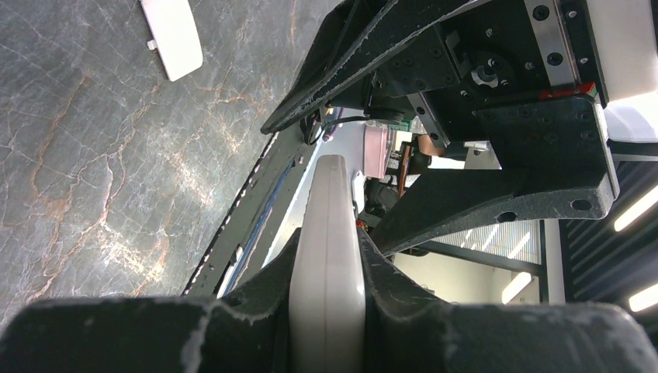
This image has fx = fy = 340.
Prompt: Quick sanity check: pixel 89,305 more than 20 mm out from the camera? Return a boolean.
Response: True

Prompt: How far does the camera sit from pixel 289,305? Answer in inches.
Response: 3 in.

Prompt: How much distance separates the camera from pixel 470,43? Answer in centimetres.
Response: 16 cm.

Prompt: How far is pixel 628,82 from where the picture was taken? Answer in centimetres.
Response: 13 cm.

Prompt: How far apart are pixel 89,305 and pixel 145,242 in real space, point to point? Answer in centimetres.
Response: 22 cm.

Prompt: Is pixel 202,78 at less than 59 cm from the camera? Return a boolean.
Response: True

